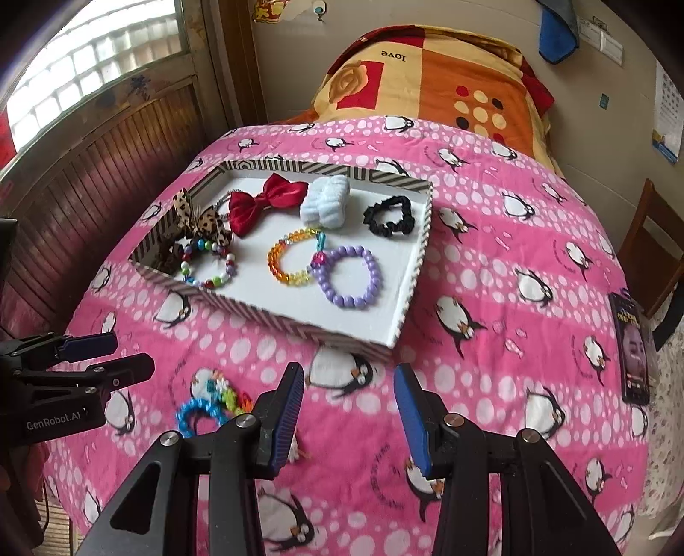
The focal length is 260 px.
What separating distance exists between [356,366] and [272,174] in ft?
1.018

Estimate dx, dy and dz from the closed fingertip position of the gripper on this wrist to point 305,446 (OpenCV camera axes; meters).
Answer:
(-0.030, 0.070, 0.045)

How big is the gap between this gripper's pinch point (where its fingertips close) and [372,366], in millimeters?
83

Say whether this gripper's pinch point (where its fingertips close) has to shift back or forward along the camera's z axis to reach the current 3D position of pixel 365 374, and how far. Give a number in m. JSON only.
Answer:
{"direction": "forward", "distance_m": 0.075}

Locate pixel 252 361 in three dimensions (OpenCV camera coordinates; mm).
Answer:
(-79, 50, 213)

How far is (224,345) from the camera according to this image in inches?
8.75

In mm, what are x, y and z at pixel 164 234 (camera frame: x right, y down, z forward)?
(-247, -95, 293)

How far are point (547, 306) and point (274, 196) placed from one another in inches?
13.91

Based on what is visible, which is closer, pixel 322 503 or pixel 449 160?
pixel 322 503

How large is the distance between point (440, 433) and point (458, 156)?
425 mm

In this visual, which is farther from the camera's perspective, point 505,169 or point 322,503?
point 505,169

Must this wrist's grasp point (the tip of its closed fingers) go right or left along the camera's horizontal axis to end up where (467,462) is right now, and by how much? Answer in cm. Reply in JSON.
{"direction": "right", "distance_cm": 3.3}

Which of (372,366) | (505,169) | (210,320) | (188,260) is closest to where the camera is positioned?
(372,366)

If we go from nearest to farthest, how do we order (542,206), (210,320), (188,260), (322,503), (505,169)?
(322,503) → (210,320) → (188,260) → (542,206) → (505,169)

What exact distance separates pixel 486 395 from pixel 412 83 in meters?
0.564

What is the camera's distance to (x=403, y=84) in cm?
38.9

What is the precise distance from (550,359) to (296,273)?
27.1 centimetres

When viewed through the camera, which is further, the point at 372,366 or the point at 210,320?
the point at 210,320

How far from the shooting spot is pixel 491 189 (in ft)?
1.042

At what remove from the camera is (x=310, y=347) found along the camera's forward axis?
0.717ft

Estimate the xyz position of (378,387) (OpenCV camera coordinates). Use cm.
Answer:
(2.6, 6.6, 19.8)

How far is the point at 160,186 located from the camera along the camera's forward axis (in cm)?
49.7

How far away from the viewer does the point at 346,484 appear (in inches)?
6.20

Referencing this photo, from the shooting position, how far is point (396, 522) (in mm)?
138

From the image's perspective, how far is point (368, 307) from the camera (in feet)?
0.777

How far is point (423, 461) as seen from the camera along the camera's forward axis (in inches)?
2.61

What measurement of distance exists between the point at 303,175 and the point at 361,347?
270 millimetres
